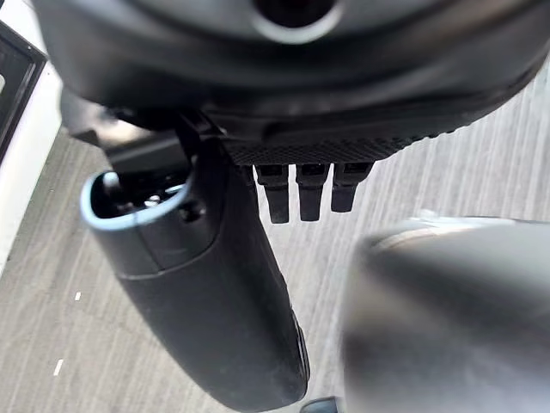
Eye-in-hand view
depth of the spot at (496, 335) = 9 centimeters.
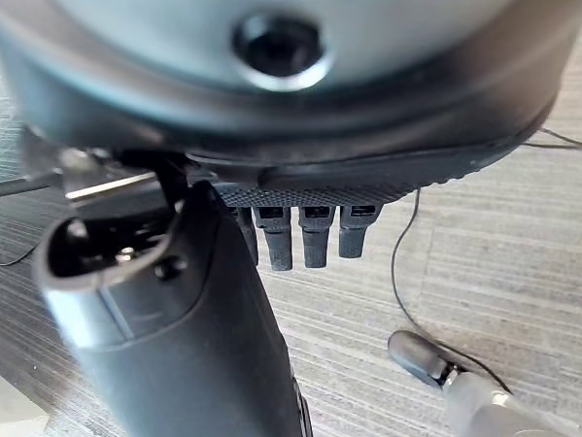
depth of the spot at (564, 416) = 48 centimeters.
